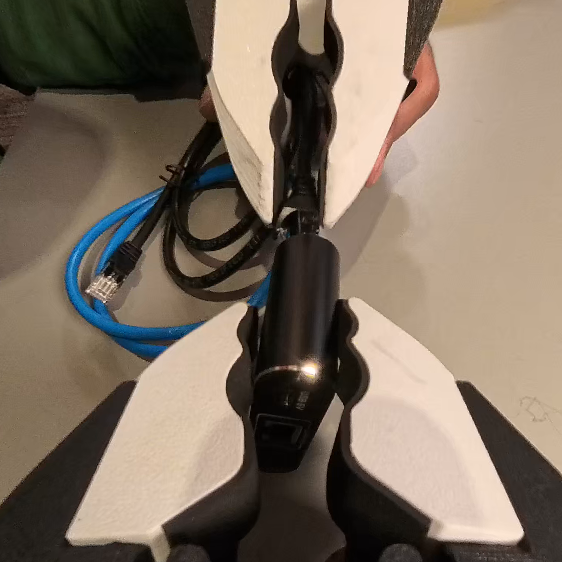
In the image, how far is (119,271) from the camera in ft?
0.733

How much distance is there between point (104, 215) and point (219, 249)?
0.090 m

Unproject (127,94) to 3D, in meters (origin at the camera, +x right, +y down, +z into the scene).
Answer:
(-0.118, -0.142, 0.353)

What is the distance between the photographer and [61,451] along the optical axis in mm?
75

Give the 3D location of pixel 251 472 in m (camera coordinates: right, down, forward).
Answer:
(-0.005, 0.035, 0.070)

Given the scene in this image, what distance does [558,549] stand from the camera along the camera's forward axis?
5.4 cm

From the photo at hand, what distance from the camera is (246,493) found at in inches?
2.69

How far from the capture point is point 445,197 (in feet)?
0.759

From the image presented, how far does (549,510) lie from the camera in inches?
2.35

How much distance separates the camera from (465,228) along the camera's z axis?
0.217 m

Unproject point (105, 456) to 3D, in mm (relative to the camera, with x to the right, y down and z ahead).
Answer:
(-32, 32, 74)

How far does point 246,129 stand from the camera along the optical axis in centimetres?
14.9

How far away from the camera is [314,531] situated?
143 mm
